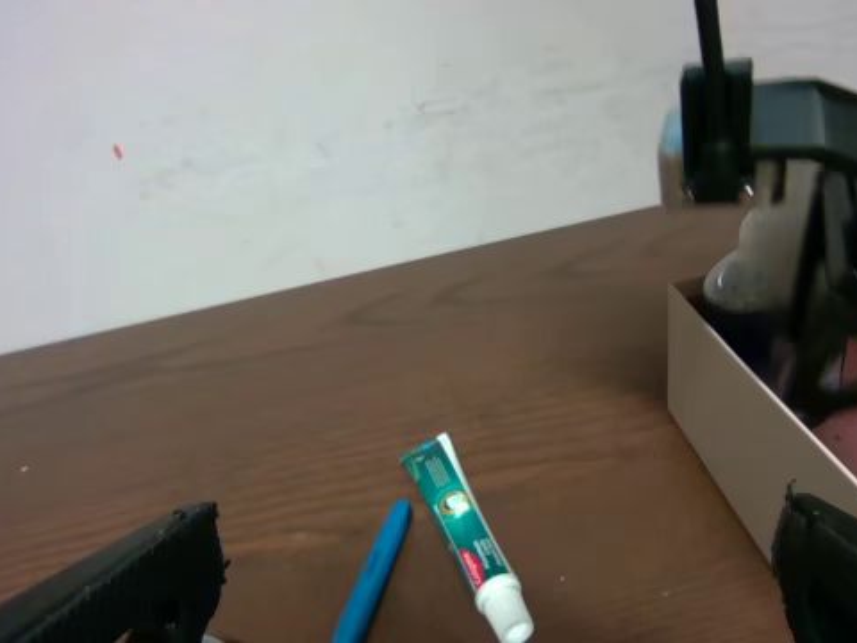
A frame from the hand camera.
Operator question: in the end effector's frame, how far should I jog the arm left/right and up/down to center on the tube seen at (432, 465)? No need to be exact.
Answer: left by 3cm, down by 15cm
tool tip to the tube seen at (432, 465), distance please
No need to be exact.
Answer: 24cm
